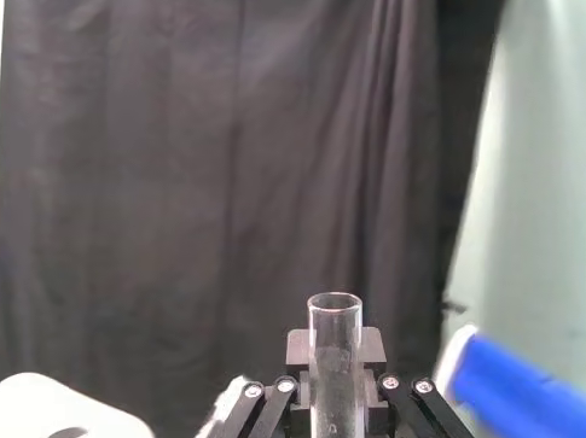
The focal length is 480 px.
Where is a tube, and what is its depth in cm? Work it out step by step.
Pixel: (337, 389)
Edge pixels: (309, 367), (361, 366)
Apparent size = √((361 - 309)² + (367 - 366)²) = 52 px
Actual size ≈ 1.6 cm
Distance from the camera = focal length × actual size / apparent size = 480 × 1.6 / 52 = 14.8 cm
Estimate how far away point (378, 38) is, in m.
1.139
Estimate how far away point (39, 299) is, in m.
1.269
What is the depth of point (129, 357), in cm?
124.9
